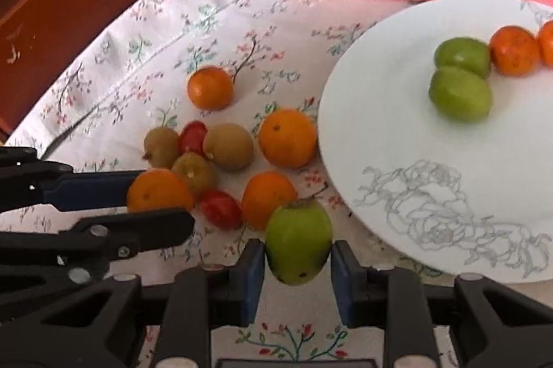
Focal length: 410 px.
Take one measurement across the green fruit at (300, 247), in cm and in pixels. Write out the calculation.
Physical span ≈ 2.9 cm
Edge pixels: (292, 203), (307, 282)
Apparent span = √((307 - 292)² + (282 - 203)²) = 80 px
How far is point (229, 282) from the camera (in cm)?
10.0
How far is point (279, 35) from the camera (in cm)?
31.2
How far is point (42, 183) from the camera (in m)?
0.159
